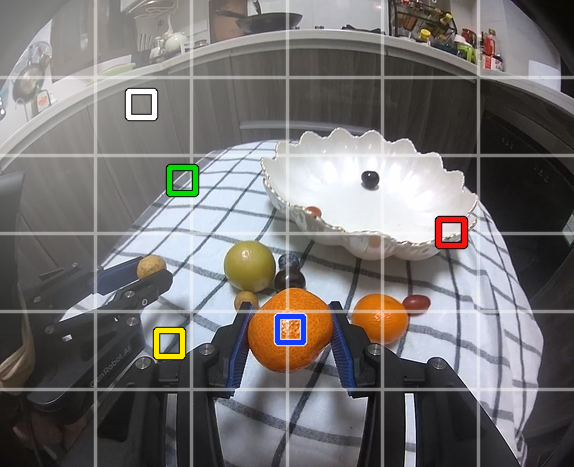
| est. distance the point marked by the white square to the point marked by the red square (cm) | 110.3 |
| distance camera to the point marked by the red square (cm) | 19.6 |
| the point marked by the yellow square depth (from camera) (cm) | 16.6 |
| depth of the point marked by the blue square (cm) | 8.7 |
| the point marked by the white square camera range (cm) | 64.0 |
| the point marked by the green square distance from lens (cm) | 36.1 |
